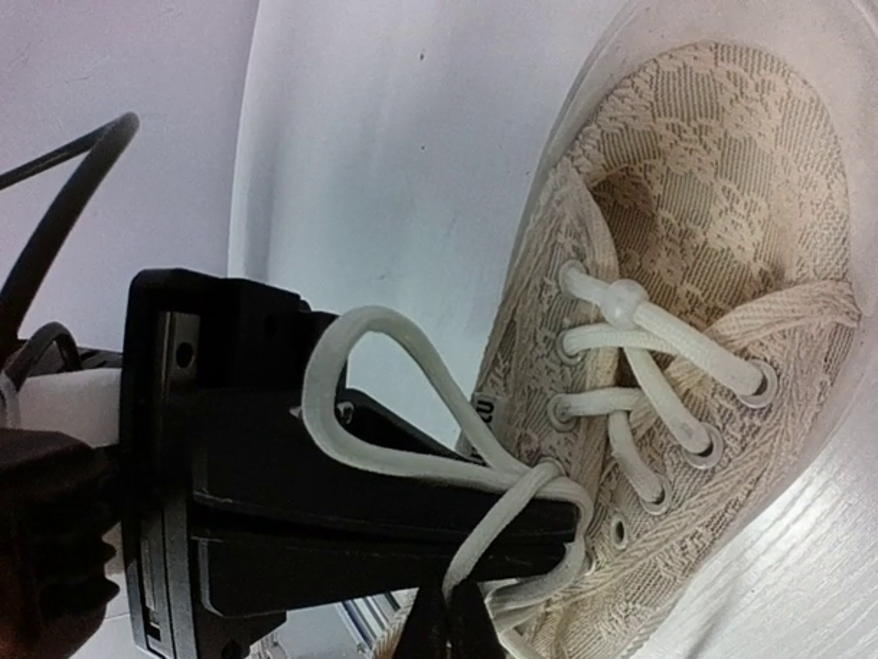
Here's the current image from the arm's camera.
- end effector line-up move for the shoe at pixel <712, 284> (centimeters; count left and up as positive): [-5.4, +5.7]
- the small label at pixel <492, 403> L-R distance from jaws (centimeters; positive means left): -0.9
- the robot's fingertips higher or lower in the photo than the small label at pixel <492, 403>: lower
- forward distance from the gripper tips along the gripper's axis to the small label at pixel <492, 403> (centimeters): 4.7
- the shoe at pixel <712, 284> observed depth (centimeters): 9.5
